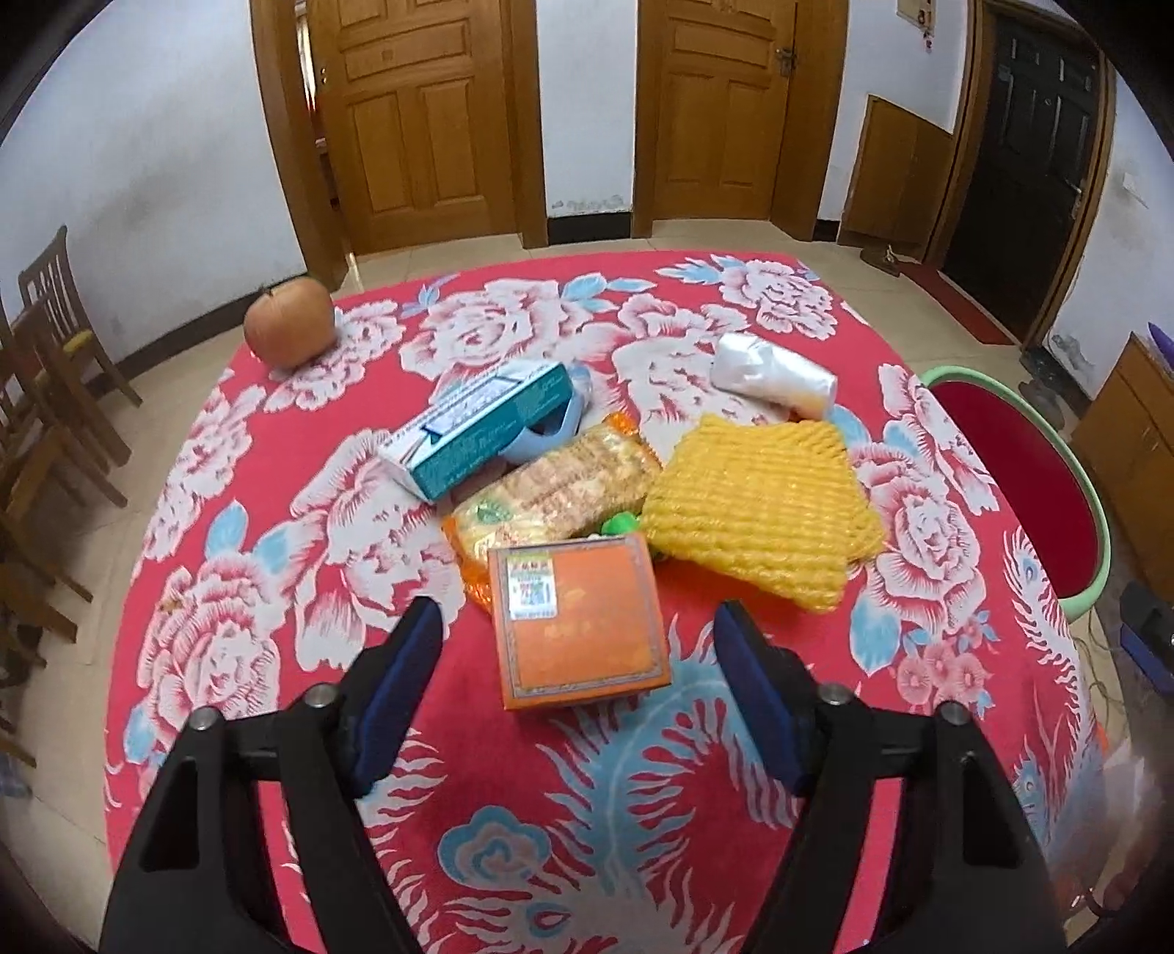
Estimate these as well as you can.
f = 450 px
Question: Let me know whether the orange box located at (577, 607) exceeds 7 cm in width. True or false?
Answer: False.

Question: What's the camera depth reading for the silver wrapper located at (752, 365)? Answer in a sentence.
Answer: It's roughly 22.7 cm from the lens.

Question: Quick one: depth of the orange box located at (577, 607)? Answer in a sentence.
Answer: The orange box located at (577, 607) sits about 11.2 cm away.

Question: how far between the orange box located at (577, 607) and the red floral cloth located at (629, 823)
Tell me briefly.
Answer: Looks like 8.3 cm.

